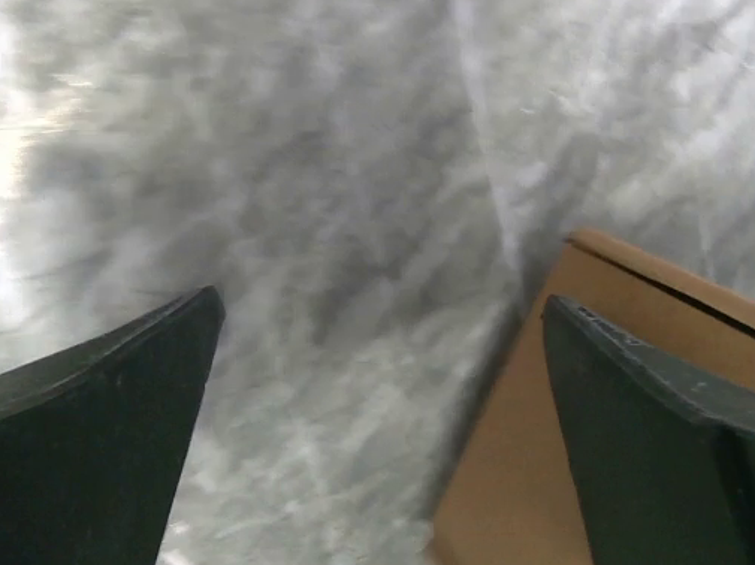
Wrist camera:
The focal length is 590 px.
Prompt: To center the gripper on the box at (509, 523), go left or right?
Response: right

